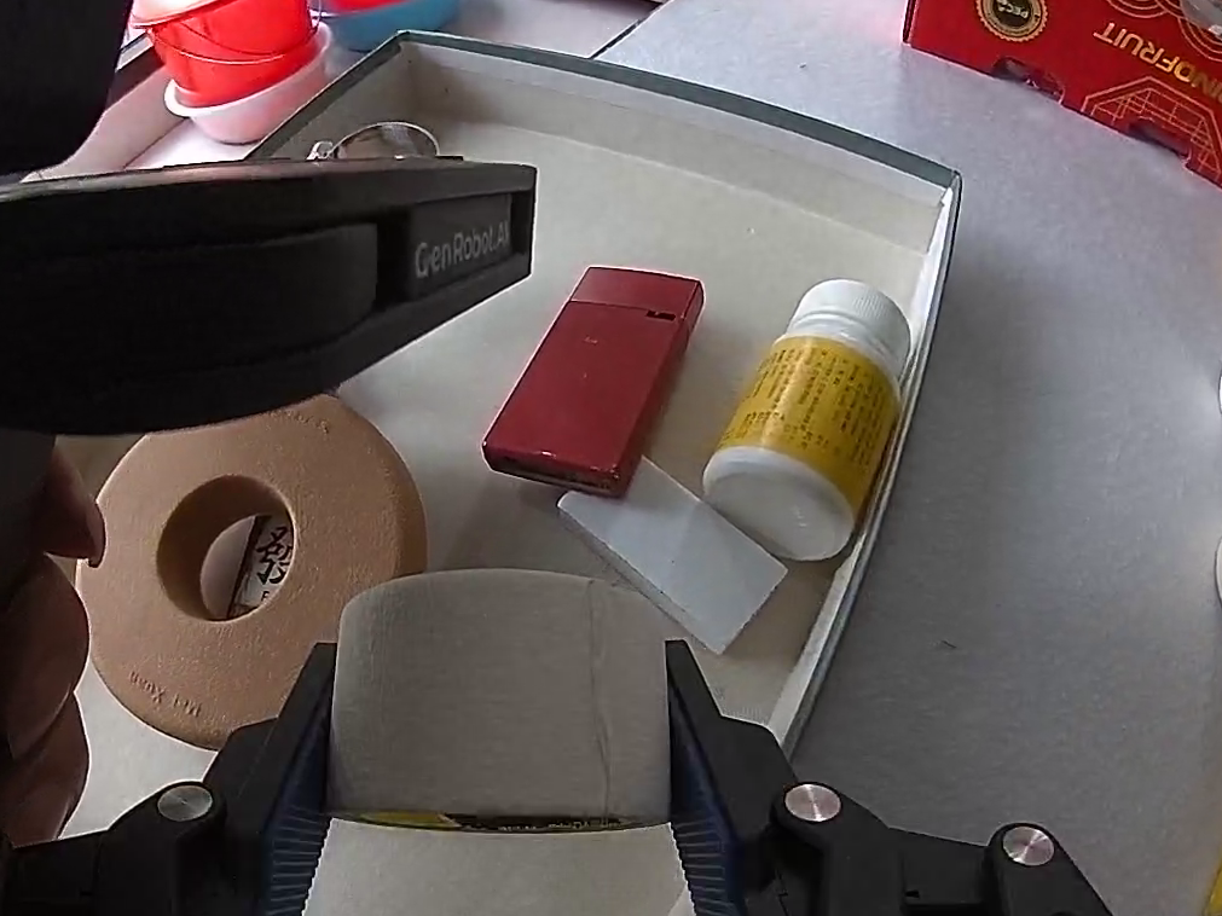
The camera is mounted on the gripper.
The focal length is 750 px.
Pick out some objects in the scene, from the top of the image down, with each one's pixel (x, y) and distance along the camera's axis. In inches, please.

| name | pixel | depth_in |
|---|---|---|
| white bottle yellow label | [820, 404] | 5.6 |
| dark red box | [581, 415] | 6.6 |
| small white bottle | [794, 467] | 5.4 |
| white rectangular block | [673, 548] | 6.2 |

